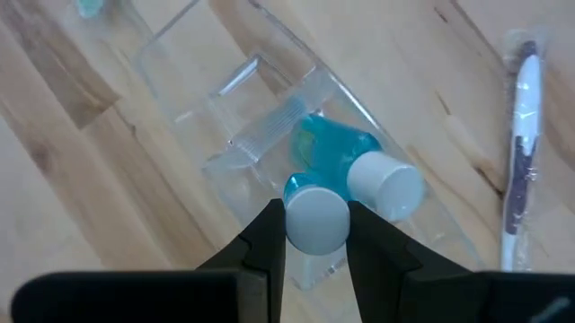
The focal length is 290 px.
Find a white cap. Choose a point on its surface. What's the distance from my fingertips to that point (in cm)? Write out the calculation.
Where the fingertips would meet: pixel (315, 212), depth: about 10.9 cm
White cap: pixel (386, 184), depth: about 10.7 cm
Forward = object depth - fingertip depth = 10.7 - 10.9 = -0.2 cm
Right of the fingertips: about 2.6 cm
Down from the fingertips: about -1.1 cm
Straight-line distance = sqrt(forward^2 + right^2 + down^2) = sqrt((-0.2)^2 + 2.6^2 + (-1.1)^2) = 2.8 cm
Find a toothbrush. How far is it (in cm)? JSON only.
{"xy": [527, 85], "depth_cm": 17.9}
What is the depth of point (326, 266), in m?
0.199
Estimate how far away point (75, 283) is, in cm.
3.6
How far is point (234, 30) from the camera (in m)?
0.202
